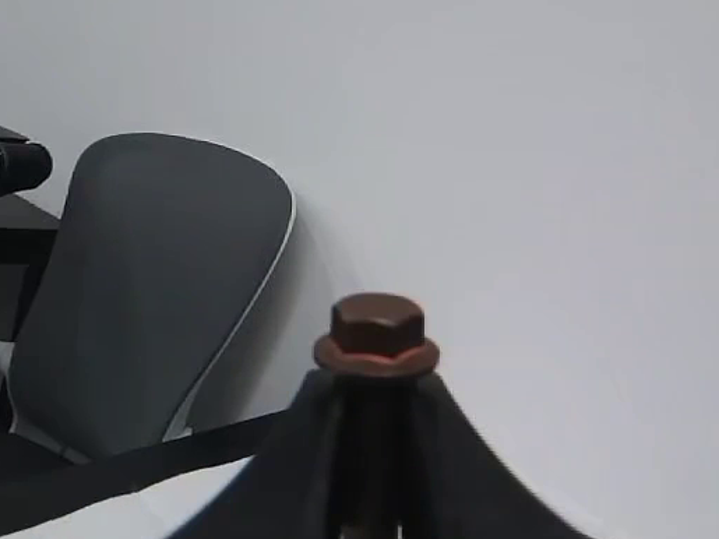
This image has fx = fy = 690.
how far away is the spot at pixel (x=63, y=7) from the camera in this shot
132.4cm

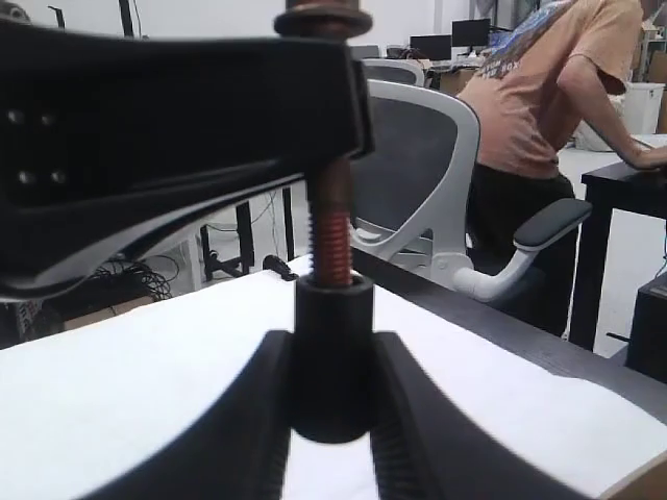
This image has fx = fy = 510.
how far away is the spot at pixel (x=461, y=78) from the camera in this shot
315.4cm

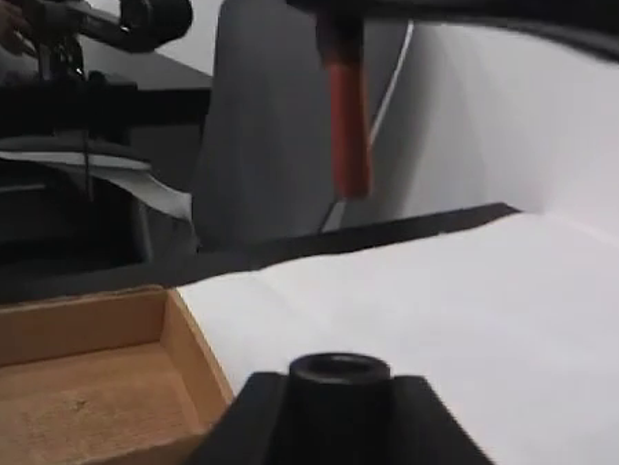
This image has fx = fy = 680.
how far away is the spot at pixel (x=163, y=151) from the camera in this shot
142.6cm

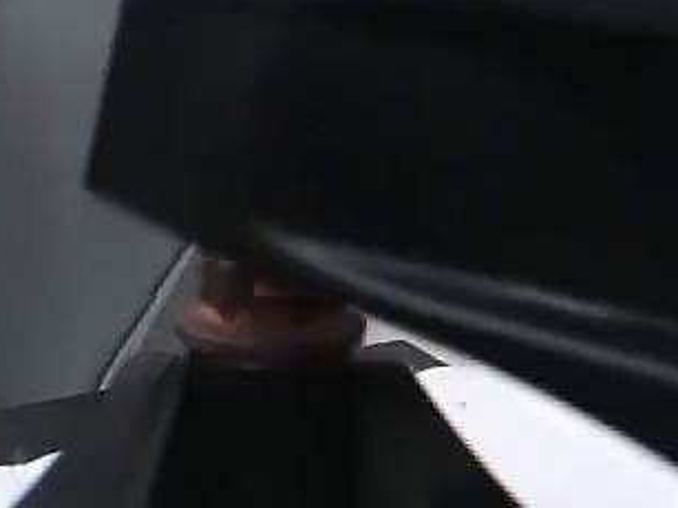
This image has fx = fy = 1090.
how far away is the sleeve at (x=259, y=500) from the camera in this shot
10.8cm

